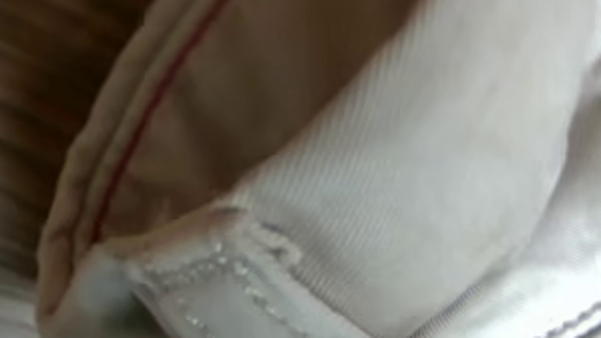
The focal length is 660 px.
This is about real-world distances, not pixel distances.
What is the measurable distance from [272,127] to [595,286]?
0.064 m

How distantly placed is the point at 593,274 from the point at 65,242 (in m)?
0.084

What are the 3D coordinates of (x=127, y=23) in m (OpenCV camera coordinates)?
(-0.022, -0.019, 0.081)

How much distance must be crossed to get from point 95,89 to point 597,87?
7.4 centimetres

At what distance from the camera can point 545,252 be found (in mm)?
107

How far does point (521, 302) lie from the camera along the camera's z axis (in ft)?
0.360

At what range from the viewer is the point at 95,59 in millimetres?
83

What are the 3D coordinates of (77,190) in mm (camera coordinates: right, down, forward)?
(-30, 3, 86)

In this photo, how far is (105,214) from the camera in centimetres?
8.7

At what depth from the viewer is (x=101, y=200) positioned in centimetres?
8.6

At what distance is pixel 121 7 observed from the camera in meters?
0.081

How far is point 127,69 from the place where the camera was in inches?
3.22

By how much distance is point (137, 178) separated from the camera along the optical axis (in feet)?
0.281

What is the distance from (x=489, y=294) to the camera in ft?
0.353

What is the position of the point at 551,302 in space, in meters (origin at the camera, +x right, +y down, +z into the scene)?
(0.042, 0.022, 0.111)
